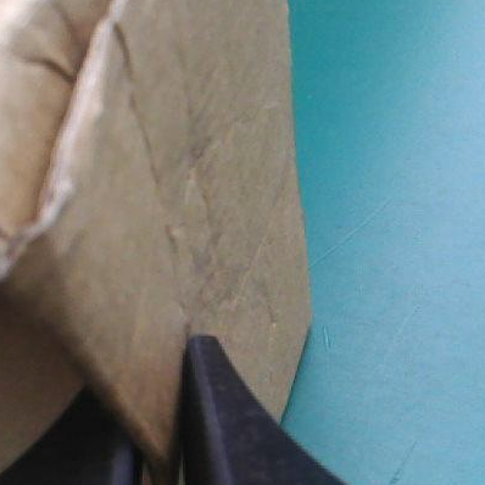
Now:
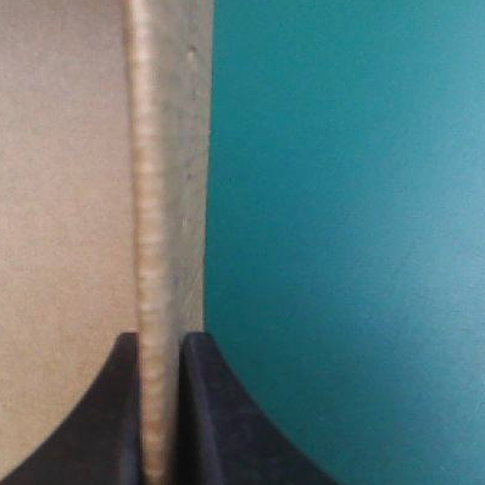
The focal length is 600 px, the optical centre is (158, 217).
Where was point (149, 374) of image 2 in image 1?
moved
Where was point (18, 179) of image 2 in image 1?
out of view
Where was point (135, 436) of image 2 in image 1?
on the gripper
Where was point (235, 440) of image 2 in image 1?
on the gripper
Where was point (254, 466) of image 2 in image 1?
on the gripper
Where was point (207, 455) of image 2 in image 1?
on the gripper
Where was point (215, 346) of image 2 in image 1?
on the gripper
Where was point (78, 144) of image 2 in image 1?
out of view
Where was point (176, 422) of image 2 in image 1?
on the gripper
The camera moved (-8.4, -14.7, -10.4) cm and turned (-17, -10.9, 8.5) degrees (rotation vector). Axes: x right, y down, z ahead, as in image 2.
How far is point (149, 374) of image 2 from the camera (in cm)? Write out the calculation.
Match in image 1: it moved, so can't triangulate
Estimated depth ≈ 9.6 cm
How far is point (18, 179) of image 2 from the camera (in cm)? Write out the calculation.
Match in image 1: out of view, so can't triangulate
Estimated depth ≈ 20.3 cm
